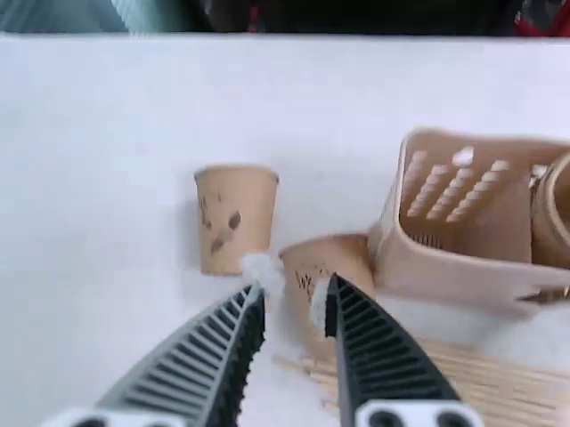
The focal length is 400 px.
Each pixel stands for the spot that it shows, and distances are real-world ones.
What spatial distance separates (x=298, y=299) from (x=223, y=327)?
7.48 inches

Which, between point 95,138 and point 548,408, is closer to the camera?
point 548,408

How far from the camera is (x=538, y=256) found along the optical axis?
0.22 meters

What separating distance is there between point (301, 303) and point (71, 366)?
21.2cm

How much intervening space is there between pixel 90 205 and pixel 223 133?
0.460 feet

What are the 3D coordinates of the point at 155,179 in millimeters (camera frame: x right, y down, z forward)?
(-114, -29, 382)

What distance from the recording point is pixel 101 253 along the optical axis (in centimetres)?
36.7

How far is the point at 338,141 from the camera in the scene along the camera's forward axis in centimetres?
38.4

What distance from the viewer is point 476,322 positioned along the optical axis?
0.32 metres

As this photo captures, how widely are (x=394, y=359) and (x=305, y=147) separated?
310 millimetres

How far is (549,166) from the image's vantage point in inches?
8.45

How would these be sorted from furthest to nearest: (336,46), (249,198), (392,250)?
1. (336,46)
2. (249,198)
3. (392,250)

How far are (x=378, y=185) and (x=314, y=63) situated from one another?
0.14m

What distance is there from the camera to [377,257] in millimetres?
274

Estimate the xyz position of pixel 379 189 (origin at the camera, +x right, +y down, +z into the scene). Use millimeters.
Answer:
(95, -19, 371)

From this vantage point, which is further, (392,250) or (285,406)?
(285,406)

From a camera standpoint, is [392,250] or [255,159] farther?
[255,159]

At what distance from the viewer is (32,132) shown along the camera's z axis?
39.8 cm

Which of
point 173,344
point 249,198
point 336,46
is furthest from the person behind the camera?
point 336,46

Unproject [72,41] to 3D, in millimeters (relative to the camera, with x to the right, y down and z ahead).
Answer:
(-209, -174, 418)

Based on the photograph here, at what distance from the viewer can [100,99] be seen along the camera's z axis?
1.322 feet

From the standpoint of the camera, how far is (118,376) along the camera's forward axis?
1.127 ft

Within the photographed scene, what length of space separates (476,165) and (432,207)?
2.59 inches
